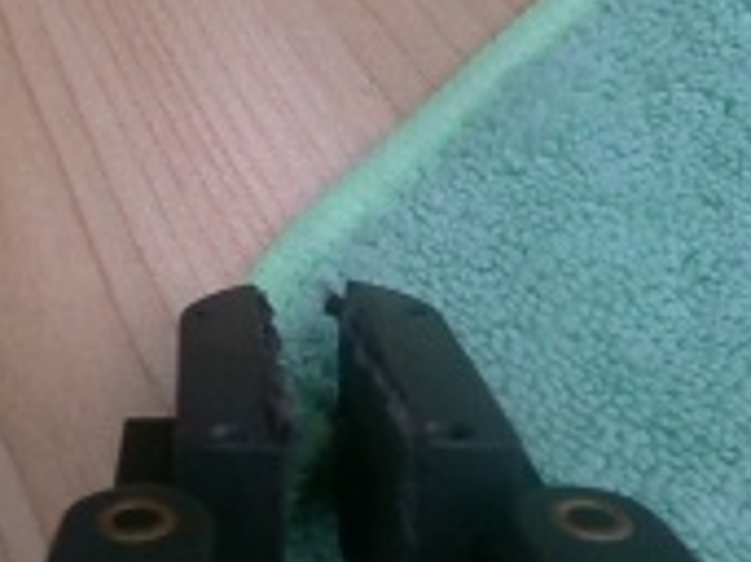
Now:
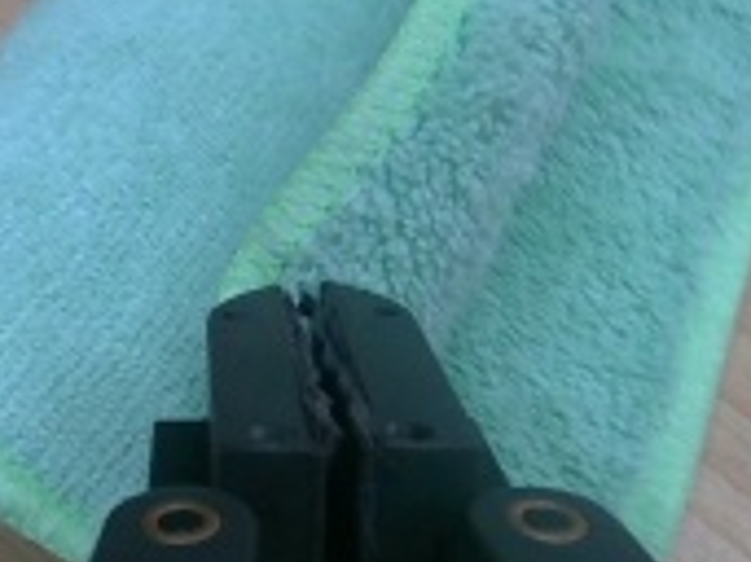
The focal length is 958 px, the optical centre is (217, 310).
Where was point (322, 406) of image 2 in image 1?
on the gripper
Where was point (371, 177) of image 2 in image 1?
moved
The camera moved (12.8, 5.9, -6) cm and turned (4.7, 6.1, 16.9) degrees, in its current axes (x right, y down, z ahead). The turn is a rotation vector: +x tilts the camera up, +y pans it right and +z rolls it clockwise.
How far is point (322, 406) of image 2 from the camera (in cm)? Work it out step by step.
Same point in image 1: it moves with the camera, so can't triangulate
Depth ~ 8.8 cm
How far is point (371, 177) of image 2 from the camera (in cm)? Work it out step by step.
Same point in image 1: it moved, so can't triangulate
Depth ~ 12.8 cm
